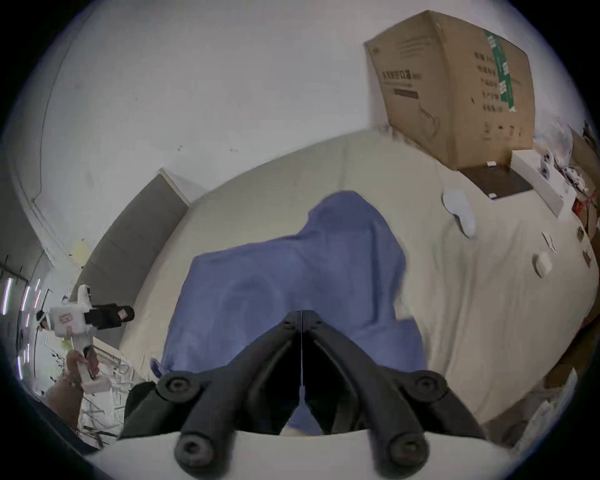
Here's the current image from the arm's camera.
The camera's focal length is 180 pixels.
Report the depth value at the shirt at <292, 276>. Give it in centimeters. approx. 38.3 centimeters
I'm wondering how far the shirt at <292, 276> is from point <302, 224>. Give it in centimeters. approx. 15.8 centimeters
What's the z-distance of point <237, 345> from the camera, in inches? approx. 12.4 inches
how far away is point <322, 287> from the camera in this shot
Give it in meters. approx. 0.339 meters
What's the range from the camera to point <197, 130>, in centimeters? approx. 84.0 centimeters
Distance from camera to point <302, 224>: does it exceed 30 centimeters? yes
